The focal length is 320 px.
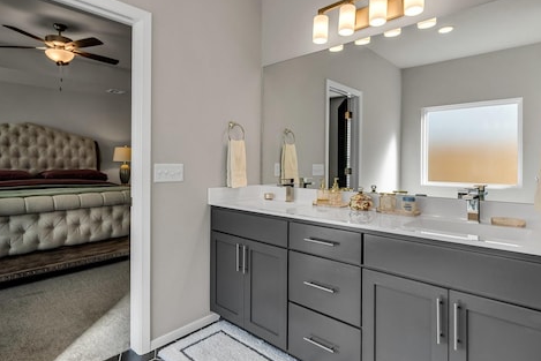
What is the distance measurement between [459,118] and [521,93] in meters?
0.28

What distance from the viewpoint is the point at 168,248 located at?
2.06 m

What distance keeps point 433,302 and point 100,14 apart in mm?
2216

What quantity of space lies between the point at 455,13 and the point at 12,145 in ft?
18.7

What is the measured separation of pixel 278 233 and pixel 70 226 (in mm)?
2802

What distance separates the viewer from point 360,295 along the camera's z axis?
1546 mm

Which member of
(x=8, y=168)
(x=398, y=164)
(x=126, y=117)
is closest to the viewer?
(x=398, y=164)

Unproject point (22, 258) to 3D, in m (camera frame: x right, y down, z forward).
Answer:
(-2.53, 0.80, 3.15)

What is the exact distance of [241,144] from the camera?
7.93ft

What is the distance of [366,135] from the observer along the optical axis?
2131mm

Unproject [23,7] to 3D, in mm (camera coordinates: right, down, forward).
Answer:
(-2352, -1648, 2905)

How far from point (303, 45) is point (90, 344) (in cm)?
253

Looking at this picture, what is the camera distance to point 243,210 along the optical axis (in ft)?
6.80

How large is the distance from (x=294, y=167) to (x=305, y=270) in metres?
0.94

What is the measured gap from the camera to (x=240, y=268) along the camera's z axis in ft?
6.90

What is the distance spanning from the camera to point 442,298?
1.31 meters

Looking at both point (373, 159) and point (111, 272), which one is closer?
point (373, 159)

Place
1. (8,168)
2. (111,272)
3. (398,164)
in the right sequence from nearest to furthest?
1. (398,164)
2. (111,272)
3. (8,168)

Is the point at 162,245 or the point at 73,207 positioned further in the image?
the point at 73,207

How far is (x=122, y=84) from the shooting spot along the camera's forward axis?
5457mm

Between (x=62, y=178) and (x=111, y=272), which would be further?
(x=62, y=178)

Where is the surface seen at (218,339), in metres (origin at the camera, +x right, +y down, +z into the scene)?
(-0.34, 1.04, 2.09)

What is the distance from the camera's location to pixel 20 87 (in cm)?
478
